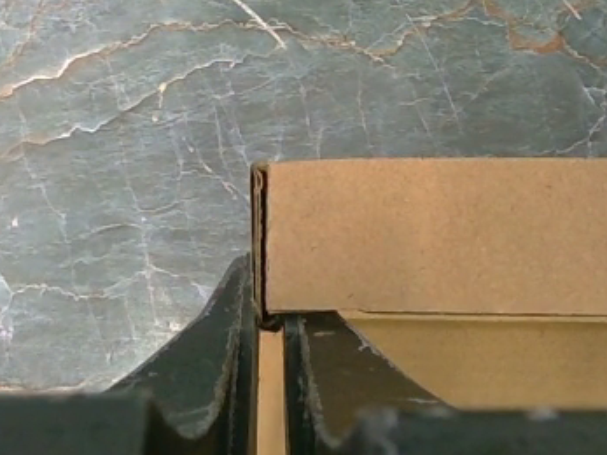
In the real scene, the spot at x=98, y=109 and the spot at x=228, y=356 are separated by 134 millimeters, point to point.
From the lens, the spot at x=98, y=109 is about 206 millimeters away.
Measured from the camera, the closer of the spot at x=48, y=244 and the spot at x=466, y=245 is the spot at x=466, y=245.
